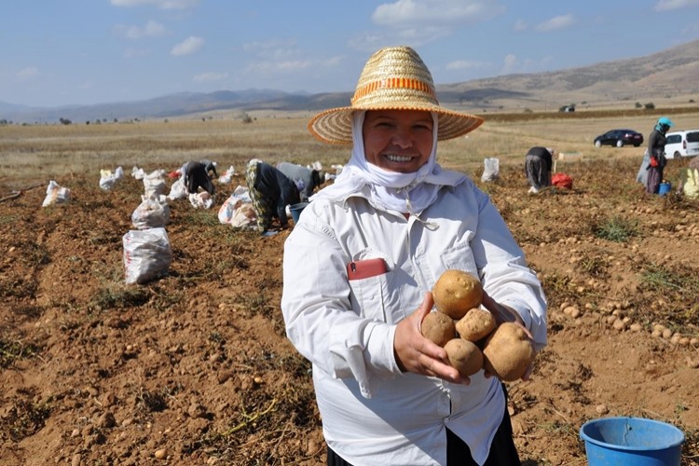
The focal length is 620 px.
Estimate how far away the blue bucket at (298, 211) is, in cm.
664.8
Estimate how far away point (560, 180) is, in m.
10.414
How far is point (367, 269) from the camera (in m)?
1.509
